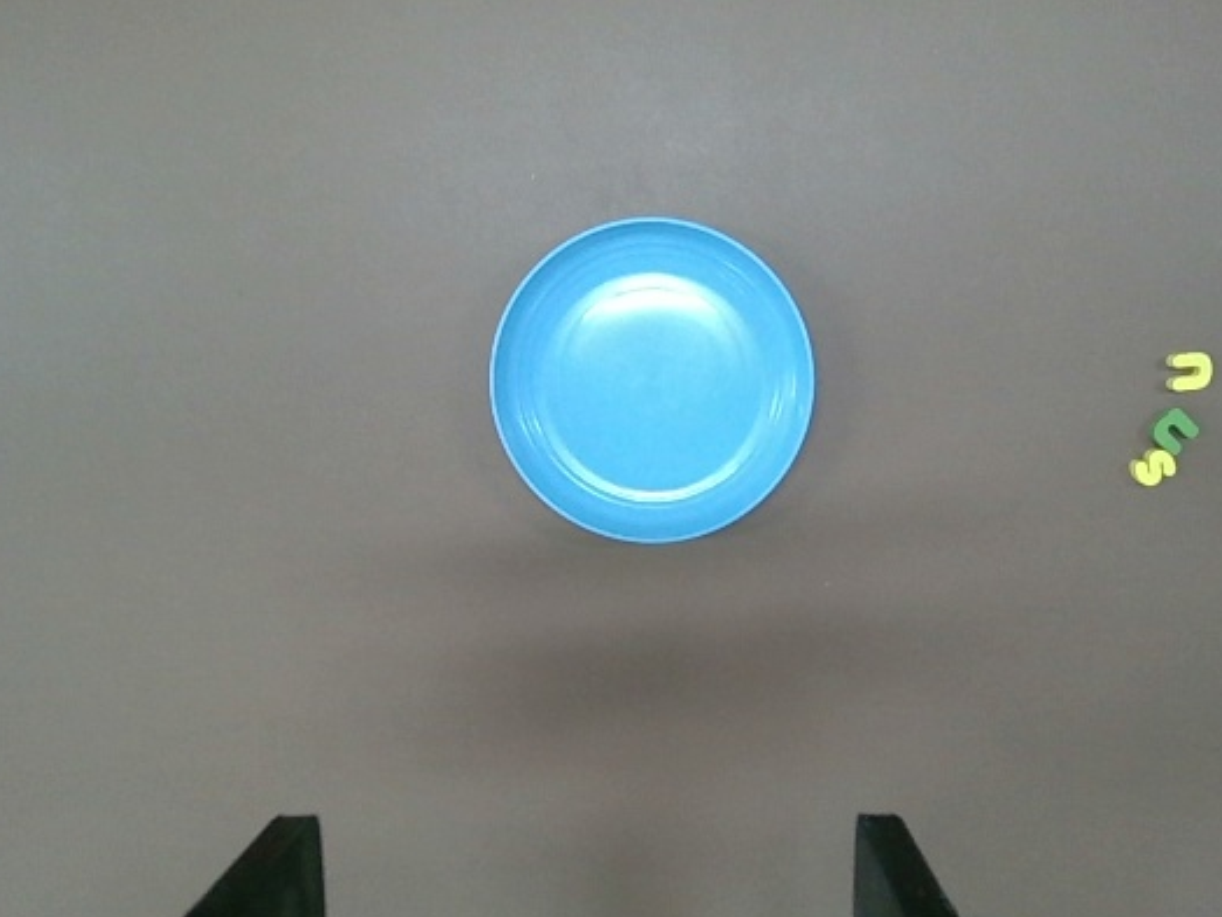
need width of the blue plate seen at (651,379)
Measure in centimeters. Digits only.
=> 19.8
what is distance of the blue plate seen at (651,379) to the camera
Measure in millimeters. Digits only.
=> 569
